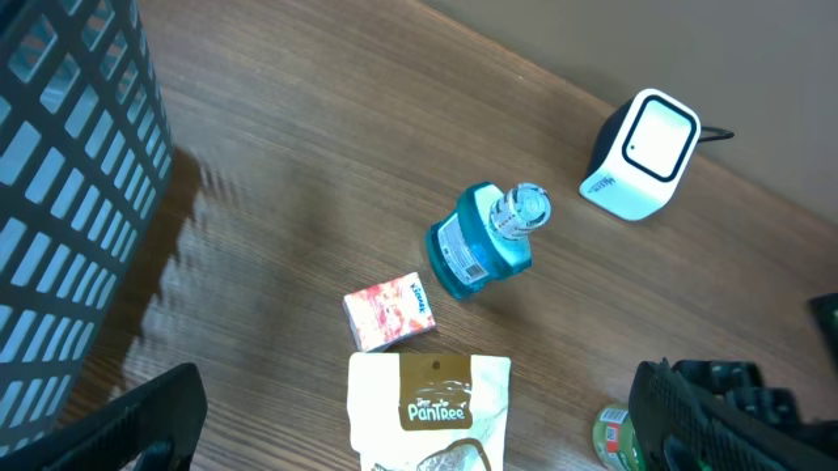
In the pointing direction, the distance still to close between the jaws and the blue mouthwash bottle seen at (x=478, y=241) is 21.5 centimeters.
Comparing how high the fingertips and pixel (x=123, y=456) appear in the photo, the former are higher.
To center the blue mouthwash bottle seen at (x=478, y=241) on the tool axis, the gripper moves 4.4 centimeters right and 7.2 centimeters down.
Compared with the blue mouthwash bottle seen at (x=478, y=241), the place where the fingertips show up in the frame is lower.
